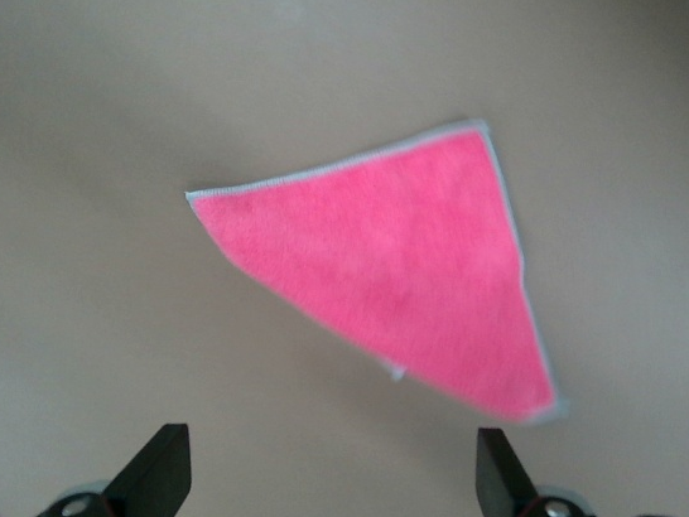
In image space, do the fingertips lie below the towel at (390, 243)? Yes.
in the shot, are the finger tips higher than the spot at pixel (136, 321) No.
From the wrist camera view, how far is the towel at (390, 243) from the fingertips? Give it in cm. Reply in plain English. Around 22 cm to the towel.
